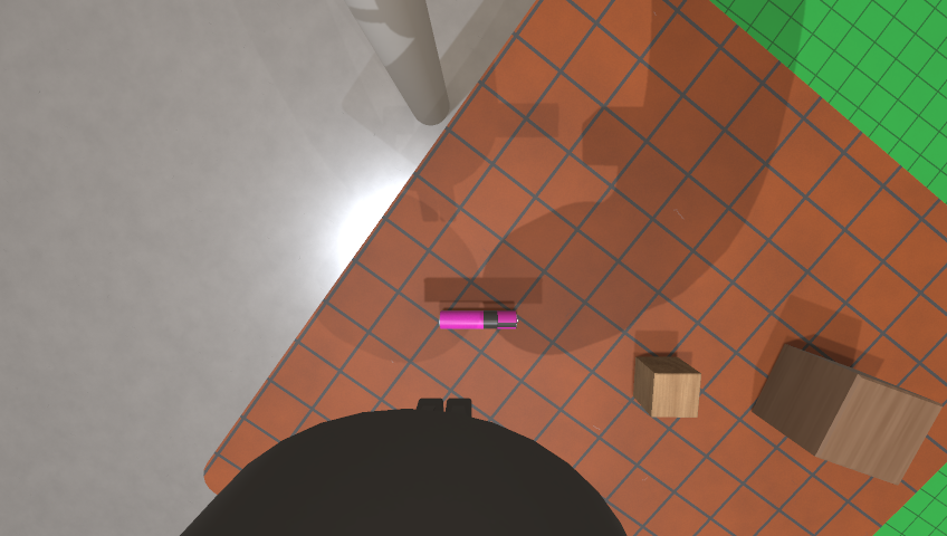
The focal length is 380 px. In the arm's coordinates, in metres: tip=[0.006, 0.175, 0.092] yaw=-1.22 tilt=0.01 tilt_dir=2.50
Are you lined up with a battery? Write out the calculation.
Battery: pixel (478, 319)
Where the gripper would land: (458, 327)
Error right in the image ≈ 0.011 m
Error up in the image ≈ 0.008 m
Image right, in the arm's axes = (cos(yaw), sin(yaw)) = (cos(-1.22), sin(-1.22)) = (0.344, -0.939)
Image up, in the arm's axes = (-sin(yaw), cos(yaw)) = (0.939, 0.344)
Move = error right × image right + error up × image up = 0.011 × (0.344, -0.939) + 0.008 × (0.939, 0.344) = (0.011, -0.008) m
Target = tip + move = (0.006, 0.175) + (0.011, -0.008) = (0.017, 0.167) m
Distance to move = √(0.011² + (-0.008)²) = 0.014 m
Lined up (within 0.02 m)? 0.014 < 0.02, so yes
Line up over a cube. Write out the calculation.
Cube: pixel (845, 414)
Where the gripper would land: (458, 327)
Error right in the image ≈ 0.189 m
Error up in the image ≈ -0.031 m
Image right, in the arm's axes = (cos(yaw), sin(yaw)) = (cos(-1.22), sin(-1.22)) = (0.344, -0.939)
Image up, in the arm's axes = (-sin(yaw), cos(yaw)) = (0.939, 0.344)
Move = error right × image right + error up × image up = 0.189 × (0.344, -0.939) + (-0.031) × (0.939, 0.344) = (0.036, -0.188) m
Target = tip + move = (0.006, 0.175) + (0.036, -0.188) = (0.042, -0.013) m
Distance to move = √(0.036² + (-0.188)²) = 0.191 m
Lined up to begin with (within 0.02 m)? 0.191 ≥ 0.02, so no
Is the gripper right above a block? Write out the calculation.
Block: pixel (667, 386)
Where the gripper would land: (458, 327)
Error right in the image ≈ 0.113 m
Error up in the image ≈ -0.025 m
Image right, in the arm's axes = (cos(yaw), sin(yaw)) = (cos(-1.22), sin(-1.22)) = (0.344, -0.939)
Image up, in the arm's axes = (-sin(yaw), cos(yaw)) = (0.939, 0.344)
Move = error right × image right + error up × image up = 0.113 × (0.344, -0.939) + (-0.025) × (0.939, 0.344) = (0.015, -0.115) m
Target = tip + move = (0.006, 0.175) + (0.015, -0.115) = (0.021, 0.060) m
Distance to move = √(0.015² + (-0.115)²) = 0.116 m
Lined up (within 0.02 m)? 0.116 ≥ 0.02, so no
